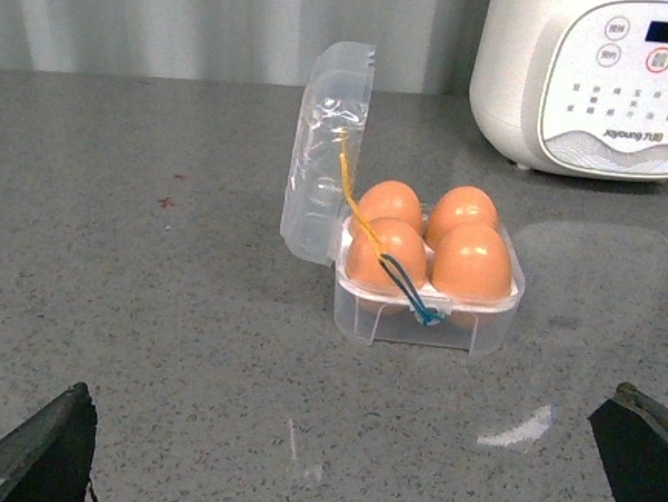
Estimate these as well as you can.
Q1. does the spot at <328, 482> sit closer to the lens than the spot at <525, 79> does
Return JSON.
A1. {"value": true}

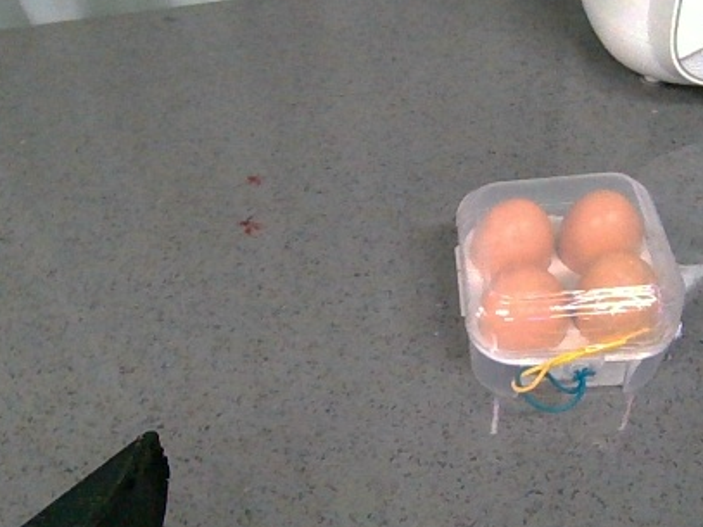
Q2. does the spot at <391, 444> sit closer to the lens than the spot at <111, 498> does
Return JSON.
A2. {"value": false}

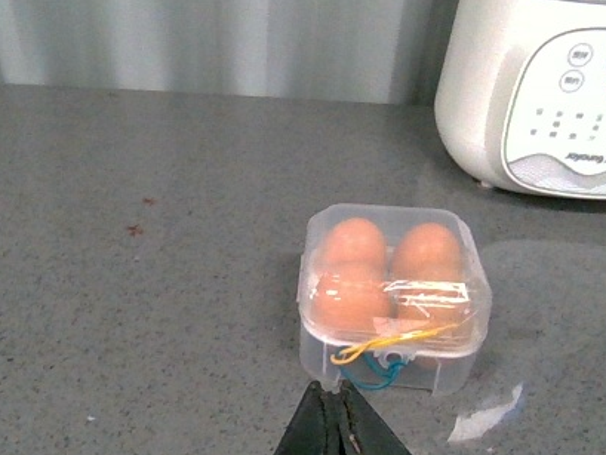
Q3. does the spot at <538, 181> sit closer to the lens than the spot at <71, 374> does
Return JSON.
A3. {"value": false}

